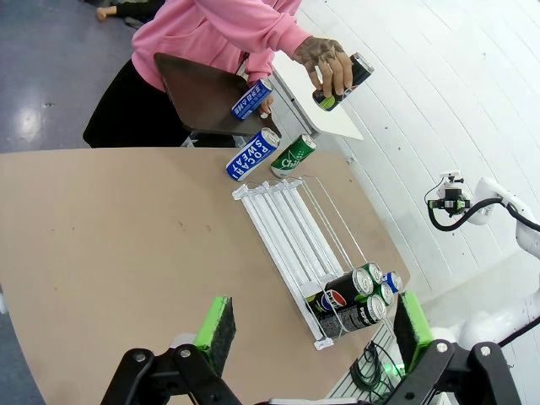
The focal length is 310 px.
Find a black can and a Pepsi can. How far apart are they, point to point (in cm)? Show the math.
Black can: at (355, 283), depth: about 52.9 cm
Pepsi can: at (250, 101), depth: about 79.8 cm
Difference across the image: about 47.2 cm
Depth difference = 79.8 - 52.9 = 26.9 cm
Straight-line distance = sqrt(difference across the image^2 + depth difference^2) = sqrt(47.2^2 + 26.9^2) = 54.3 cm
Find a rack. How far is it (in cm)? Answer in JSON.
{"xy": [310, 242], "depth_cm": 74.0}
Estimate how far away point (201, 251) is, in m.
0.517
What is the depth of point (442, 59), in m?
1.595
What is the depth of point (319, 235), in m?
0.780
